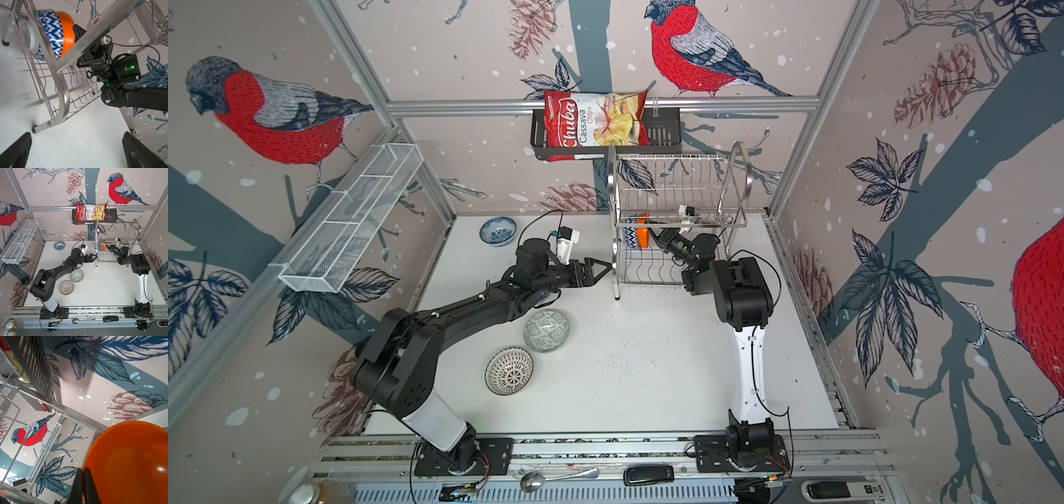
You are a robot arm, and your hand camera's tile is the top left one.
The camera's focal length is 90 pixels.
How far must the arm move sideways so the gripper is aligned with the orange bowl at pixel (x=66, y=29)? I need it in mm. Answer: 19 to the left
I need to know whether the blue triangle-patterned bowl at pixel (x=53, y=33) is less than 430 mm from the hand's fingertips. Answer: yes
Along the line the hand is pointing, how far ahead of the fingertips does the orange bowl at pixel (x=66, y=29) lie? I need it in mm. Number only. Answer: 168
